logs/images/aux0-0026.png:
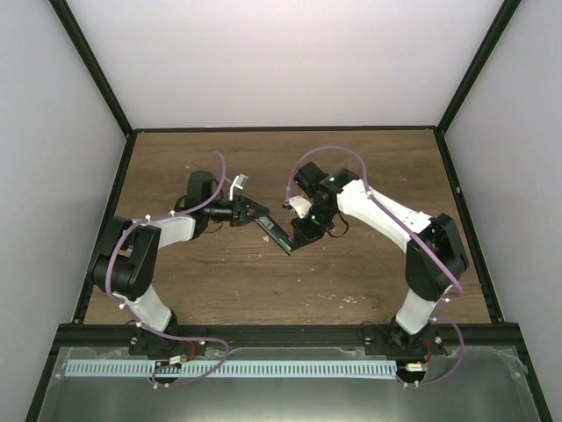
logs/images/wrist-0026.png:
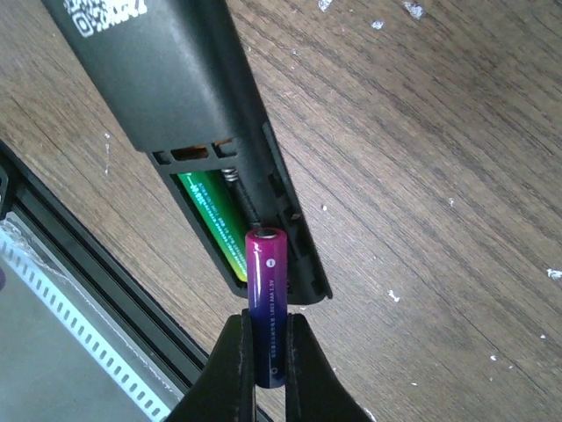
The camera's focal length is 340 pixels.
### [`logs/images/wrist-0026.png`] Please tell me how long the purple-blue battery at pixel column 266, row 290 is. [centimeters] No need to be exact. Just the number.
4

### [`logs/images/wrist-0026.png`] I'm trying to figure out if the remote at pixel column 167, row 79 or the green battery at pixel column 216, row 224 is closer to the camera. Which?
remote

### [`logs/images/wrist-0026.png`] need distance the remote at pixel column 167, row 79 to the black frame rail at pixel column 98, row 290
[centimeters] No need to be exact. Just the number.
30

